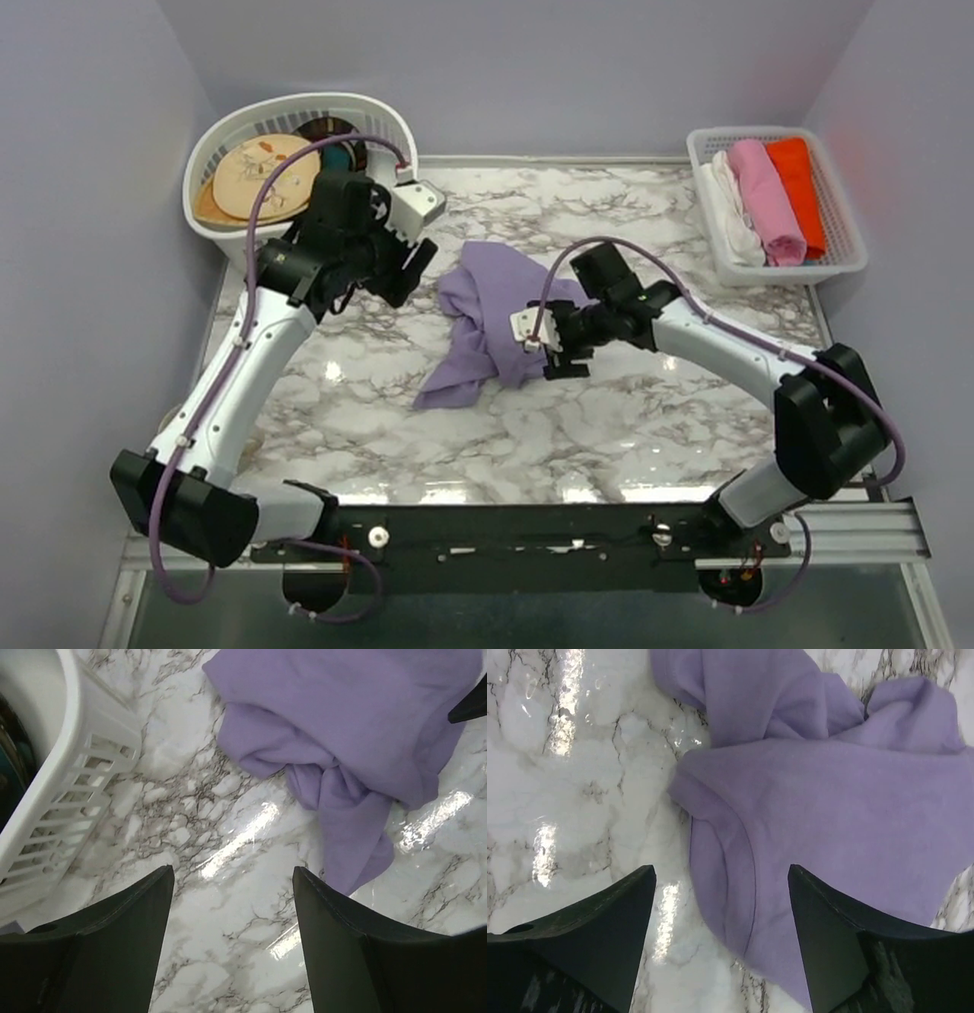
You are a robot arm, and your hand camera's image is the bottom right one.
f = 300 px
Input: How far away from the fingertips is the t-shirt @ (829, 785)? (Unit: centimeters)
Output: 10.1
